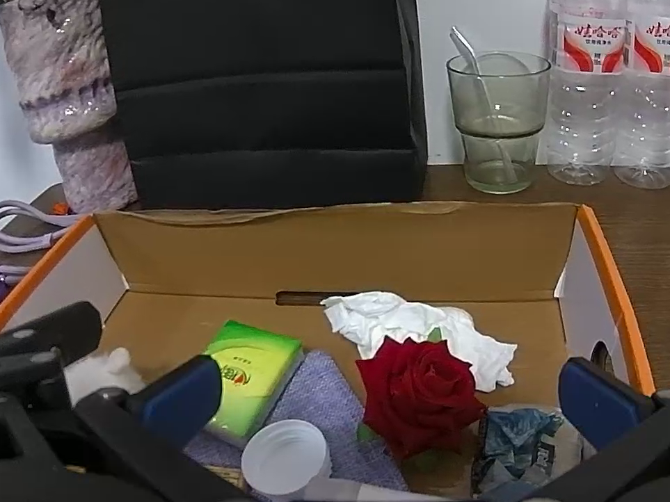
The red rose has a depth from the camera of 8.8 in.
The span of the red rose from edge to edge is 2.0 in.
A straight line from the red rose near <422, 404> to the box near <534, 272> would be 4.9 in long.
